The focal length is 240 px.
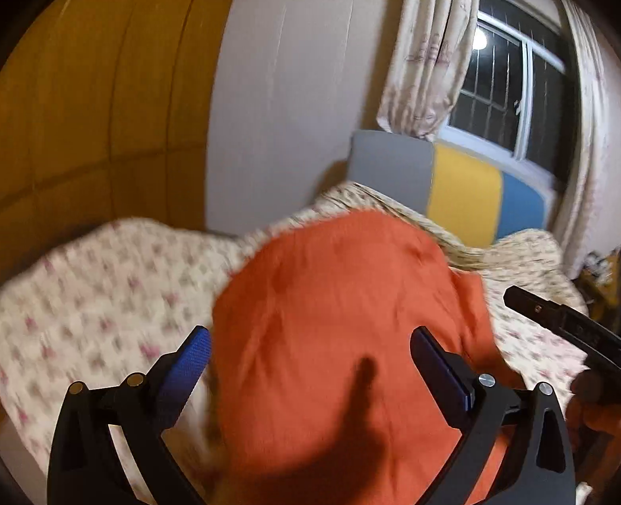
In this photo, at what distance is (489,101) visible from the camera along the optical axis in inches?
40.60

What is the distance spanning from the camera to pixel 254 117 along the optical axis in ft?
4.27

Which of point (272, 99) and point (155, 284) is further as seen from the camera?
point (272, 99)

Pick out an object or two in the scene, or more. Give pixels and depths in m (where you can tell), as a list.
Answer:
- floral bed sheet (93, 297)
- curtain (427, 63)
- barred window (510, 87)
- orange garment (343, 297): 0.176 m

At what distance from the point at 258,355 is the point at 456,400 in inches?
5.22

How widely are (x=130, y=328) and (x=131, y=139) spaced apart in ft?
3.33

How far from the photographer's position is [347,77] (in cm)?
107.6

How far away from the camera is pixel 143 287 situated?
0.34 meters

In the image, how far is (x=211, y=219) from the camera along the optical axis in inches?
66.35

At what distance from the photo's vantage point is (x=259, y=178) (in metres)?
1.46

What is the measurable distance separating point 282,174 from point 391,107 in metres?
0.73

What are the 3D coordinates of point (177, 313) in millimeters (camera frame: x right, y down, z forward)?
(-194, 86, 311)

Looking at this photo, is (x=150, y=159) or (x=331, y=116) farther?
(x=331, y=116)

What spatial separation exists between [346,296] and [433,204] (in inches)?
37.43

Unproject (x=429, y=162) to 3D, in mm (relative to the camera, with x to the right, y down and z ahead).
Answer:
(517, -399, 930)

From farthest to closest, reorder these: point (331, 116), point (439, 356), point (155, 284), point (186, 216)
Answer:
point (186, 216), point (331, 116), point (155, 284), point (439, 356)

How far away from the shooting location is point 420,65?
82.4cm

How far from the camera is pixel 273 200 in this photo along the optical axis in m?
1.50
